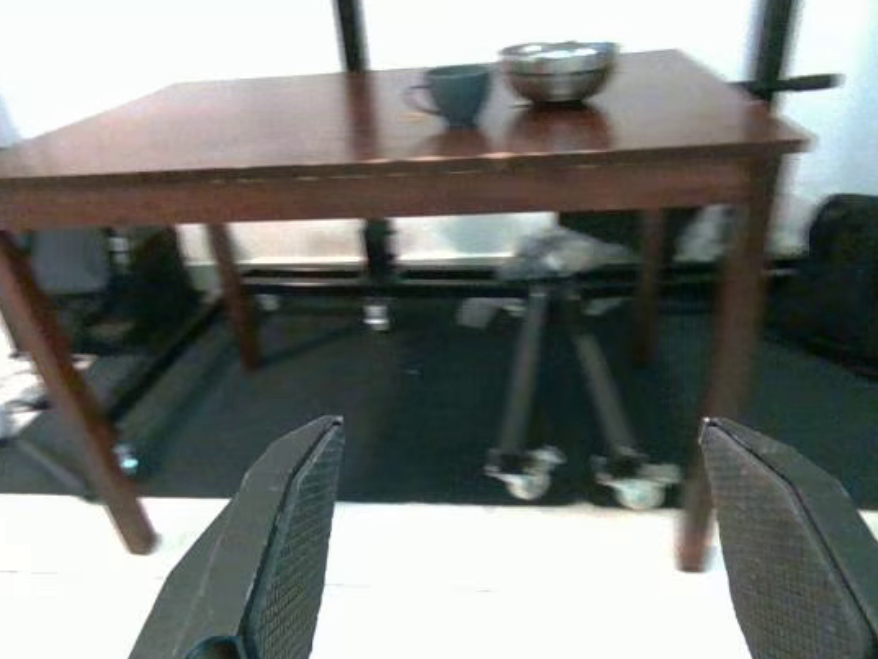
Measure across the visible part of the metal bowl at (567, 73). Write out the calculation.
Physical span ≈ 13.6 cm
Opposite edges: (502, 70), (610, 75)
Span in the image = sqrt((610 - 502)^2 + (75 - 70)^2) = 108 px
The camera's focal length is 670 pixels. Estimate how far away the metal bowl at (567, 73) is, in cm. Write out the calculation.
Depth = focal length * physical span / span in the image = 670 * 13.6 / 108 = 84.4 cm
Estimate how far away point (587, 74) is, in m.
0.825
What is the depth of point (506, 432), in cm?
110.9
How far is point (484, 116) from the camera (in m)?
0.834
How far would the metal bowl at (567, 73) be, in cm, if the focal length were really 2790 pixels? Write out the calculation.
Depth = focal length * physical span / span in the image = 2790 * 13.6 / 108 = 351.3 cm
